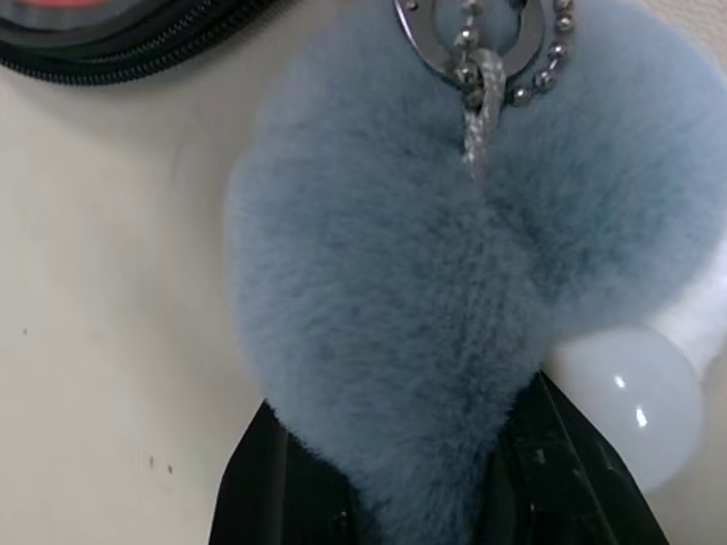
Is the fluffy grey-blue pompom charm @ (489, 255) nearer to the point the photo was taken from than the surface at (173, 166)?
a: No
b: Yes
b
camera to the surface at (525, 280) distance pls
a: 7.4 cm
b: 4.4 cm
a
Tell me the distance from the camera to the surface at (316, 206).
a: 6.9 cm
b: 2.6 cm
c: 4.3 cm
a
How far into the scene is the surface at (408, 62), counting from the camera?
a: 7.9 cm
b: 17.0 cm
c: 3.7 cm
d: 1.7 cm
a
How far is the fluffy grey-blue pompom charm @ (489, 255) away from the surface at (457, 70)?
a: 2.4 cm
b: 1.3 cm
a
